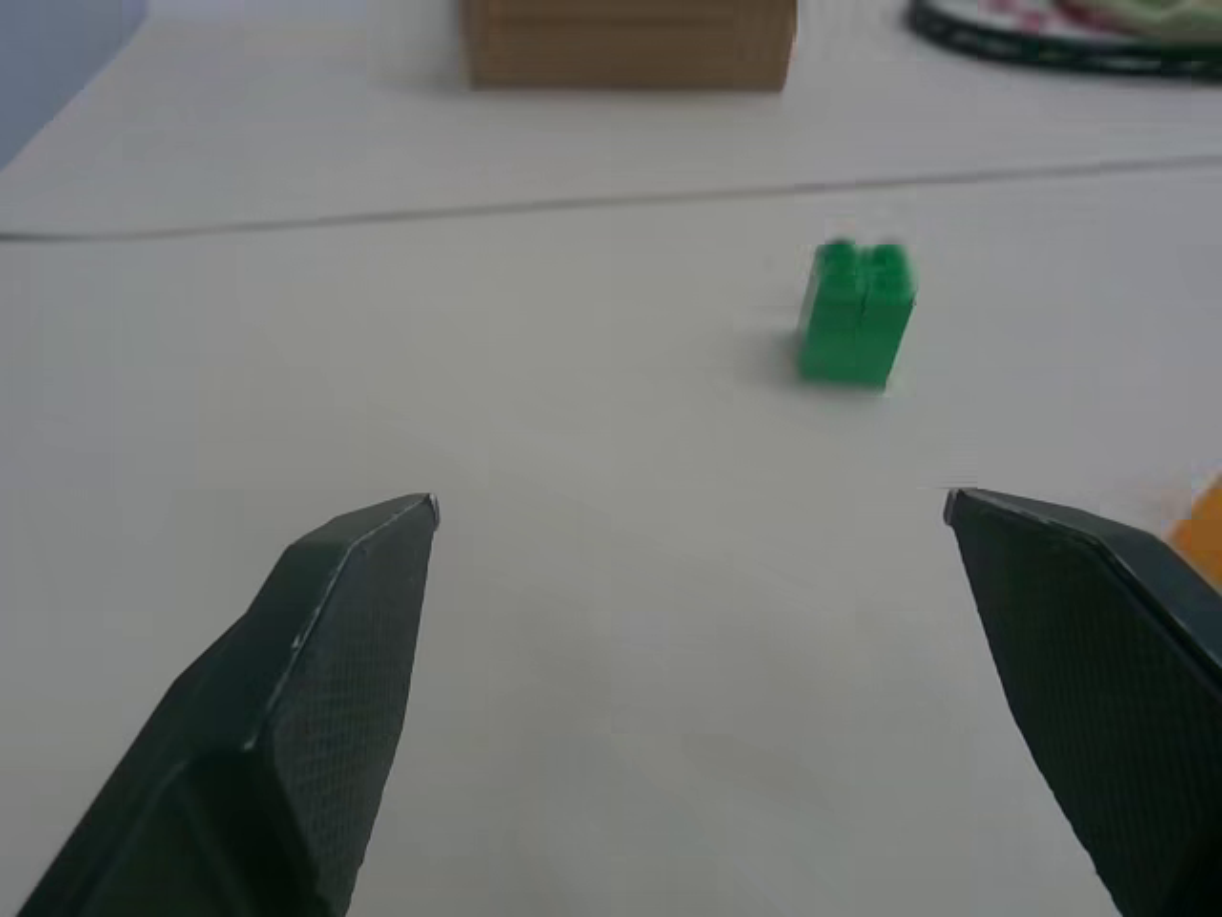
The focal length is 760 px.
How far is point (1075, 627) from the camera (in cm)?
7.4
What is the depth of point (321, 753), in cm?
6.3
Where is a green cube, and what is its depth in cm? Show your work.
Location: (854, 312)
Endpoints: (847, 387), (864, 244)
Size in pixels = √((864 − 847)² + (387 − 244)²) = 144 px
Actual size ≈ 4.5 cm
Distance from the camera = focal length × actual size / size in pixels = 760 × 4.5 / 144 = 23.8 cm
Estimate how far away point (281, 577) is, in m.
0.069
